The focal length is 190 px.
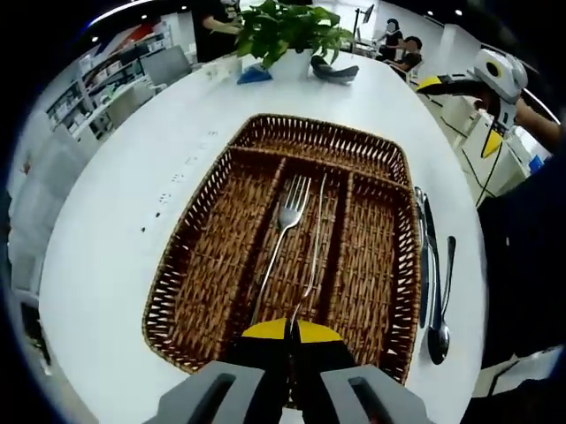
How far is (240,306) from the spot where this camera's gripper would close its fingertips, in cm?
6.9

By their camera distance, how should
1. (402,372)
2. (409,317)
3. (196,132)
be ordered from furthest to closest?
(196,132) > (409,317) > (402,372)

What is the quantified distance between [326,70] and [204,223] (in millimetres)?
611

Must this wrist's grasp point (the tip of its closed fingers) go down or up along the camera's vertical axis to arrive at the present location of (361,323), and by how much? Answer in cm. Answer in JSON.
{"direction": "down", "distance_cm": 5.0}

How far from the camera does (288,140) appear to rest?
28.9cm

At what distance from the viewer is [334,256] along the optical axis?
0.603 ft

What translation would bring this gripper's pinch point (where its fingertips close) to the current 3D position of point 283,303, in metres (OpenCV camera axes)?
(-0.008, 0.025, 0.054)

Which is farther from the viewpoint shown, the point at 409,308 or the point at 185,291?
the point at 185,291

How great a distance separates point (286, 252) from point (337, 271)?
2.60 inches

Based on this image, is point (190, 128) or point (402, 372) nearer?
point (402, 372)

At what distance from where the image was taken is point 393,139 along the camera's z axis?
331mm

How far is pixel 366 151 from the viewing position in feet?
0.898

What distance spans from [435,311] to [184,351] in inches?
11.97

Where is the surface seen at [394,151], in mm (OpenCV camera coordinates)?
(162, -124, 248)

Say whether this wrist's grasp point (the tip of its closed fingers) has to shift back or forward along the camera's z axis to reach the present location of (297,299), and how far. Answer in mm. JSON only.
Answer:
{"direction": "forward", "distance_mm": 57}

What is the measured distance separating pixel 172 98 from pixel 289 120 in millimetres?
565

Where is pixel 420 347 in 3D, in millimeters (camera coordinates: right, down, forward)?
(150, 140, 148)

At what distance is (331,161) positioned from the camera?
27.3 centimetres

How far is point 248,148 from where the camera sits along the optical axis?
0.216 metres

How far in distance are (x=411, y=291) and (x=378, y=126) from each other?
0.363 meters

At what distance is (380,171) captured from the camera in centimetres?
27.0

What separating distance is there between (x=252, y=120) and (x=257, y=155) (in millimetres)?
87

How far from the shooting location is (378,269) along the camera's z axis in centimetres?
19.9

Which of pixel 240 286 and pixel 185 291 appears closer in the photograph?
pixel 240 286

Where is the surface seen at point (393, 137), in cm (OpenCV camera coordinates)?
(21.9, -20.2, 33.4)

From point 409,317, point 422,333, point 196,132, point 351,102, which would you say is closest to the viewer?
point 409,317

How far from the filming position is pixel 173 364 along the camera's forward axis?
0.342 feet
